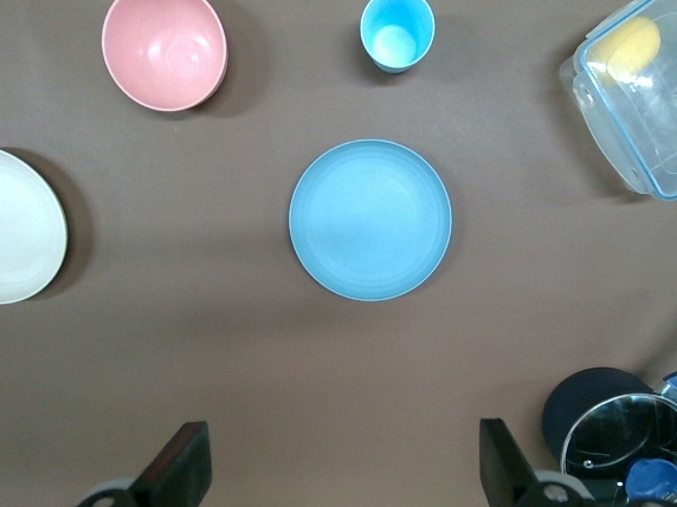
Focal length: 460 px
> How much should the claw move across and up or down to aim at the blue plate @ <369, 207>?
Right by 0.6 centimetres / up by 7.7 centimetres
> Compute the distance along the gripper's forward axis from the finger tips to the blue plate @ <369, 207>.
42.4 centimetres
